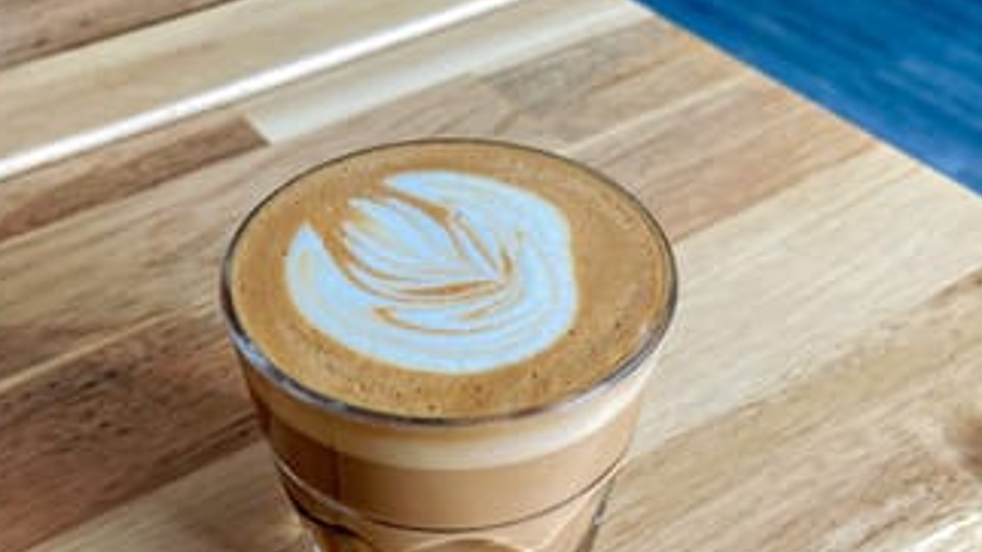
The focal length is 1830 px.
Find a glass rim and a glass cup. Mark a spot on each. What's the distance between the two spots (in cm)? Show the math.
Glass rim: pixel (446, 422), depth ~ 33.1 cm
Glass cup: pixel (449, 492), depth ~ 35.1 cm
Gap in the image plane ~ 1.3 cm
Depth gap = 35.1 - 33.1 = 2.0 cm
Straight-line distance = sqrt(gap in the image plane**2 + depth gap**2) = sqrt(1.3**2 + 2.0**2) = 2.4 cm
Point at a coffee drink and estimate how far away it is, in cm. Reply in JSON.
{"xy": [449, 373], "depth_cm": 34.5}
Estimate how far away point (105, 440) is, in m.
0.422
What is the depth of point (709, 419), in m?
0.420
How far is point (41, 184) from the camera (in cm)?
50.4
